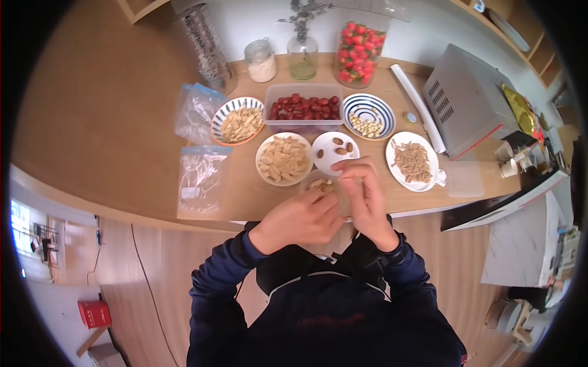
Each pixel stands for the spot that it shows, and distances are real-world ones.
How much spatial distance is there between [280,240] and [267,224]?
1.25 inches

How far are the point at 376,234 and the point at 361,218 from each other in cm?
4.5

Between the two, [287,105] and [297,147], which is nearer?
[297,147]

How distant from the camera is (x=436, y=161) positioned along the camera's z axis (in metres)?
0.469

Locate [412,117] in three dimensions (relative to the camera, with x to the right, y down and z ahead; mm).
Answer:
(382, -219, 520)

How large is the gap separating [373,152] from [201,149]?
50.2 centimetres

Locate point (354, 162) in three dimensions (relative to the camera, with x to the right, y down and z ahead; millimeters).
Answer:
(79, -29, 256)

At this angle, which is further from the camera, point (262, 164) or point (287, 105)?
point (287, 105)

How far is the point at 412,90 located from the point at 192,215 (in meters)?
0.838

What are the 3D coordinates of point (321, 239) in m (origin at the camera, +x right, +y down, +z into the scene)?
(0.032, 0.079, 0.250)

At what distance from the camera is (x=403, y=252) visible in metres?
0.293

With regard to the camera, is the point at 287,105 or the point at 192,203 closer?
the point at 192,203

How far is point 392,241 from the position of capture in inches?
11.34

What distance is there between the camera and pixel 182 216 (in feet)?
1.569

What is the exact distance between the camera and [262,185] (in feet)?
1.666

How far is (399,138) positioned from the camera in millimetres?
501

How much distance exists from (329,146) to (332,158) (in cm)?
3.8

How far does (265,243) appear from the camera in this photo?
0.922 ft

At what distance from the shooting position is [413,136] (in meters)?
0.503

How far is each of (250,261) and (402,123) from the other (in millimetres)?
581

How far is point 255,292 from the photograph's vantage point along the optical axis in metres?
0.585
